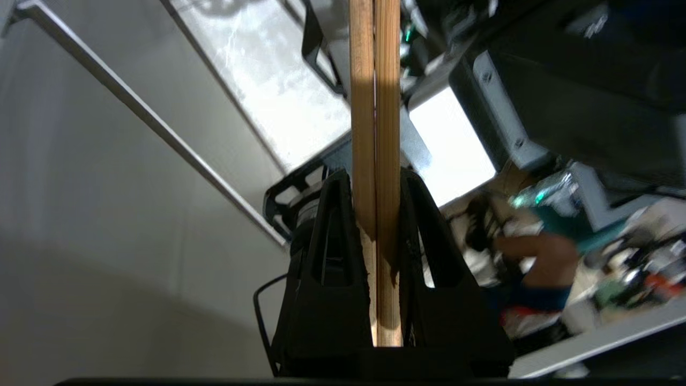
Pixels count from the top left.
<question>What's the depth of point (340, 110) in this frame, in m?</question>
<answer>1.275 m.</answer>
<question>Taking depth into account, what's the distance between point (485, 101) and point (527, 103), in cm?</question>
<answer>4.7 cm.</answer>
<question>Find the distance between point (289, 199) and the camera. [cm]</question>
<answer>45.7 cm.</answer>
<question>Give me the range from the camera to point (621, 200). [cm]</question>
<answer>40.3 cm.</answer>
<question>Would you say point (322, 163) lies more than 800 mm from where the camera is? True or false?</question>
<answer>False.</answer>
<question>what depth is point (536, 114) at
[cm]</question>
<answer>33.5 cm.</answer>
